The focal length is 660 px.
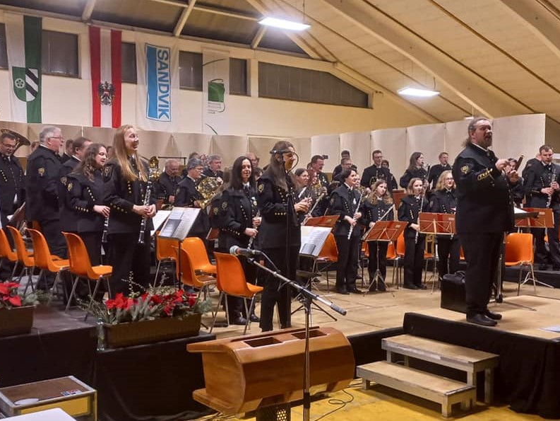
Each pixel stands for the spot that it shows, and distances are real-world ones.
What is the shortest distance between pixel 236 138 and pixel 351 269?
768 centimetres

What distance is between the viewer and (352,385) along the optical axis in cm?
543

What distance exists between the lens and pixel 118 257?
17.5 feet

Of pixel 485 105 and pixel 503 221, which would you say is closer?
pixel 503 221

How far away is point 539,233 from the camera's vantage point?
9429 mm

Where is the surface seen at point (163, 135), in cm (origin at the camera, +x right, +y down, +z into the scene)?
(-260, -167, 1465)

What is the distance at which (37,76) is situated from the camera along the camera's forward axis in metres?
14.4

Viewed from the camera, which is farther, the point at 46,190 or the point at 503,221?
the point at 46,190

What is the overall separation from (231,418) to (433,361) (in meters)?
1.63

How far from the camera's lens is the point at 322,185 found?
10.1 metres

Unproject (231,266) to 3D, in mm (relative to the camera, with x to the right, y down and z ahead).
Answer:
(-415, 482, 5675)

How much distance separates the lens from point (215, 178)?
9.58 meters

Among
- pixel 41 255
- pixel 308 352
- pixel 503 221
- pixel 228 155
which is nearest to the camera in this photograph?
pixel 308 352

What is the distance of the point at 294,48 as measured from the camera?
60.9ft

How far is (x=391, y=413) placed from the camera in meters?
4.73

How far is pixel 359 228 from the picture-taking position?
895 centimetres

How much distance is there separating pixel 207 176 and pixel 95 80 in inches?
258

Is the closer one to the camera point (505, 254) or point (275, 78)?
point (505, 254)

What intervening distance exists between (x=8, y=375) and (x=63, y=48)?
40.4 ft

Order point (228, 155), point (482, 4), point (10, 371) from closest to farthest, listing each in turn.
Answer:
point (10, 371), point (482, 4), point (228, 155)

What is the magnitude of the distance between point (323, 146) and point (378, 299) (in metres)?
9.75

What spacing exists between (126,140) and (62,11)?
426 inches

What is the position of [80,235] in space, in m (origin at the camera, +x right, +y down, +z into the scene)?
(-1.80, 0.23, 5.94)
